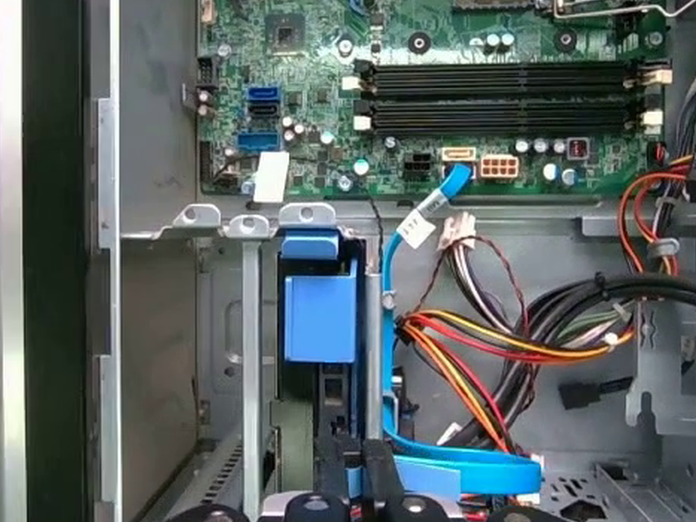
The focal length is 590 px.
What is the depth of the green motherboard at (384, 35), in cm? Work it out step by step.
True span: about 24.3 cm
Edge pixels: (198, 35), (665, 35)
Span in the image = 665 - 198 = 467 px
Depth = focal length * true span / span in the image = 590 * 24.3 / 467 = 30.7 cm
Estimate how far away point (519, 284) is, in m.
0.318
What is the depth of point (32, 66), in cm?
16.9
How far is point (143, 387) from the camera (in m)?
0.250
